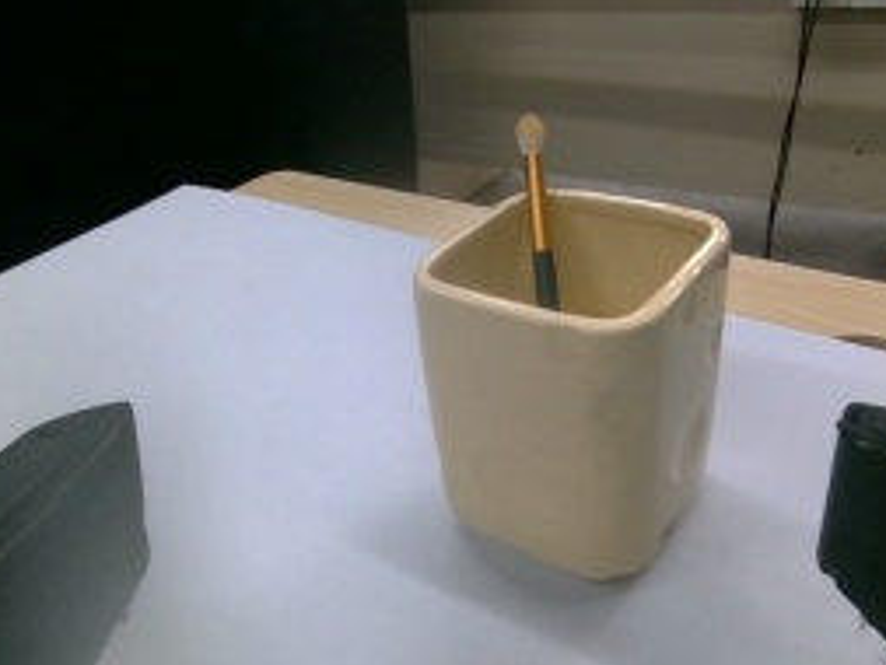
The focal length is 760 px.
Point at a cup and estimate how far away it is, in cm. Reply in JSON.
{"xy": [576, 414], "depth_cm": 22.1}
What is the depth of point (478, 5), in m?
1.563
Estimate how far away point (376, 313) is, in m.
0.445
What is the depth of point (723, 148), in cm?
141.9
